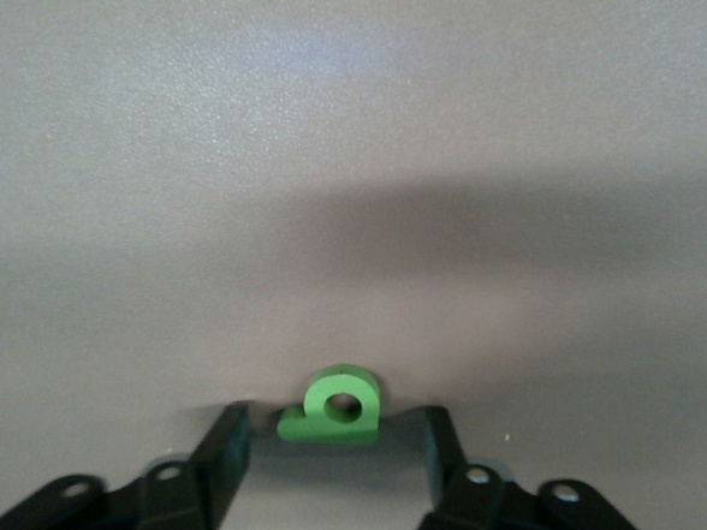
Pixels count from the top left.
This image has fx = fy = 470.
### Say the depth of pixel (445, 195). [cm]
~13.6 cm.

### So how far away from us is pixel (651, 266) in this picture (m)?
~0.135 m.

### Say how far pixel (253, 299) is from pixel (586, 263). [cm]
~10.3 cm.

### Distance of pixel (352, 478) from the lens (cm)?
~15.8 cm.

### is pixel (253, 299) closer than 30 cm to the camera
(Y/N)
Y.

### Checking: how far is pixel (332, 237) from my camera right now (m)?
~0.142 m.

